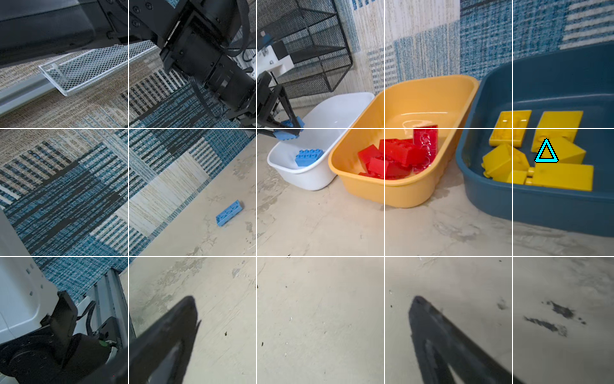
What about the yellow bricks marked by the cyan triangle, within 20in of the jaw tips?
yep

